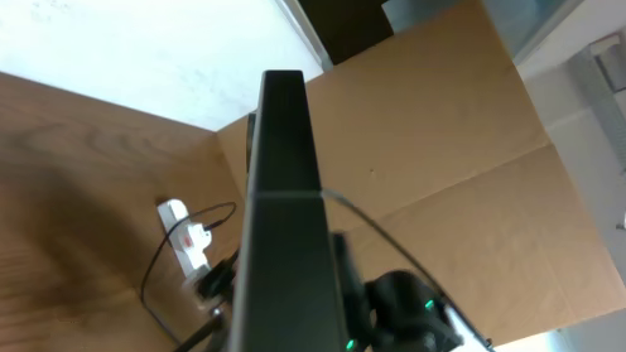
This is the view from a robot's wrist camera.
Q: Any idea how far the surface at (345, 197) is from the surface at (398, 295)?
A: About 68.0 centimetres apart.
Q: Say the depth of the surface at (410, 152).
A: It's about 102.7 centimetres away.
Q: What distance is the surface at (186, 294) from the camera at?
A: About 71.3 centimetres from the camera.
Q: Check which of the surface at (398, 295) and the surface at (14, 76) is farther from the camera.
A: The surface at (14, 76) lies farther out.
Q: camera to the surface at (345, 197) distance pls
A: Depth: 105.9 centimetres.
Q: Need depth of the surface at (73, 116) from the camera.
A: Close to 64.1 centimetres.
